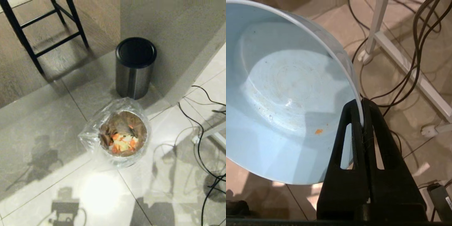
The spot at pixel column 386, row 55 lies at roughly 72.7 cm from the camera.
The spot at pixel column 346, row 21 appears at a camera distance of 75.9 cm.
The straight-line distance between the spot at pixel column 437, row 59 and the spot at pixel column 346, row 21 is 36.5 cm.
